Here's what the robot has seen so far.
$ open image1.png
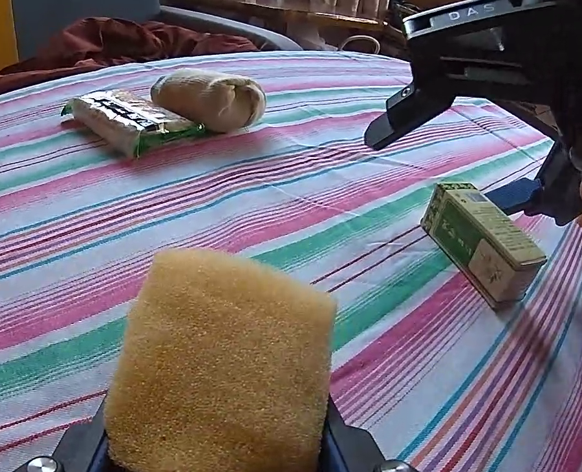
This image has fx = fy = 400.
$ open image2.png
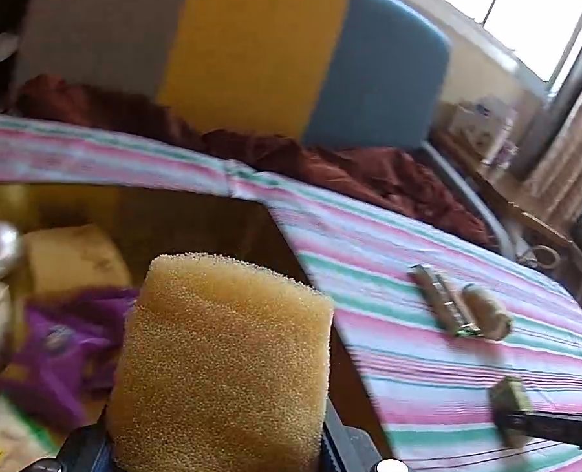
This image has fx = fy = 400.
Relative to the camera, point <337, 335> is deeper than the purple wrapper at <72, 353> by 0.065 metres.
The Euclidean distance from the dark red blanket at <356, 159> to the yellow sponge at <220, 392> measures 0.663 metres.
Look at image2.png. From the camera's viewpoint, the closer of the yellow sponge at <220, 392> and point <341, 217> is the yellow sponge at <220, 392>.
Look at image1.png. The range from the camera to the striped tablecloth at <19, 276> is 0.140 metres.
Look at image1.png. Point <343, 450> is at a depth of 0.080 metres.
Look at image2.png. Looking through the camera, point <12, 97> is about 0.749 metres away.
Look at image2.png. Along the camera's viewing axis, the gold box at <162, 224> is 0.296 metres out.
